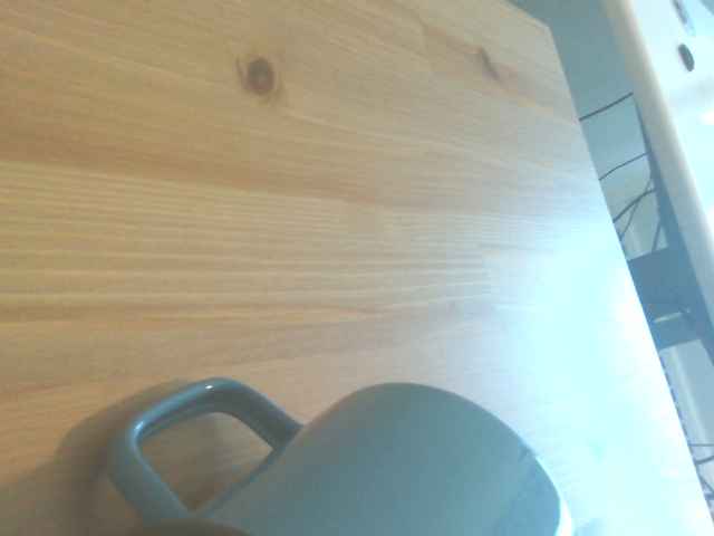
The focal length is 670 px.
Would you say pixel (175, 202) lies more than 20in from where the camera is? True or false? False
Tell which is farther away: pixel (163, 430) or pixel (476, 506). Pixel (163, 430)
How far away from the viewer does pixel (623, 467) sit? 14.2in
How far off is pixel (42, 510) from whoever took this picture? 6.0in
What depth does the camera see pixel (647, 84) at? 24.1in
If I'm looking through this camera, how far away is pixel (65, 377)? 6.5in
